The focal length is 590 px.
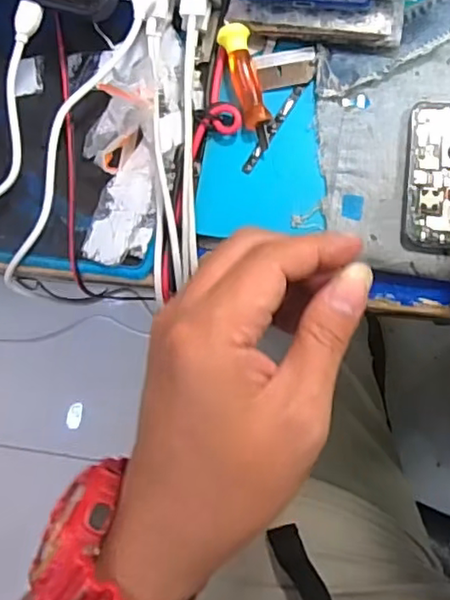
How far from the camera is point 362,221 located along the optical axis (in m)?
0.288

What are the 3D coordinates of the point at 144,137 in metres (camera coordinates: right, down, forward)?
(-0.042, -0.086, 0.309)

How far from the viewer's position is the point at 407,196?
0.278 meters

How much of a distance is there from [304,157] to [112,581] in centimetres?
19.8

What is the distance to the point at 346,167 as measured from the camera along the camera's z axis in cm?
29.0

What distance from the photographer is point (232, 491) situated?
226 millimetres

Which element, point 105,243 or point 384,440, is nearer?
point 105,243

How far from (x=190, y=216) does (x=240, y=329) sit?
0.098m

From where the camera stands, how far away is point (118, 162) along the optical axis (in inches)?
12.62

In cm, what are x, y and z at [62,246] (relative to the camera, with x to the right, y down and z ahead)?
(-8.6, -3.0, 32.6)

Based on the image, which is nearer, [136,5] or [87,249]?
[136,5]

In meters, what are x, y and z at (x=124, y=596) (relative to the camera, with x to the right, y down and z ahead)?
(-0.035, 0.106, 0.247)

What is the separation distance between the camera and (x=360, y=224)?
0.944 ft

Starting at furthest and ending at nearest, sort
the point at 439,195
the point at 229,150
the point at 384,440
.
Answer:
the point at 384,440 → the point at 229,150 → the point at 439,195

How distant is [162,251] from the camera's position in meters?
0.313

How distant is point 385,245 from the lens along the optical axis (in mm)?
285

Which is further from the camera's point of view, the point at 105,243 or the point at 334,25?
the point at 105,243

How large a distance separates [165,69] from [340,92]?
0.096m

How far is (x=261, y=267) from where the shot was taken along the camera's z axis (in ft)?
0.748

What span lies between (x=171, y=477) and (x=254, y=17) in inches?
8.58

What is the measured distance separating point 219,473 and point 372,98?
0.192m

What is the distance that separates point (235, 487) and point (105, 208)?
163mm

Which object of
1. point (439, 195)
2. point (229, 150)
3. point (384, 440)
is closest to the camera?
point (439, 195)
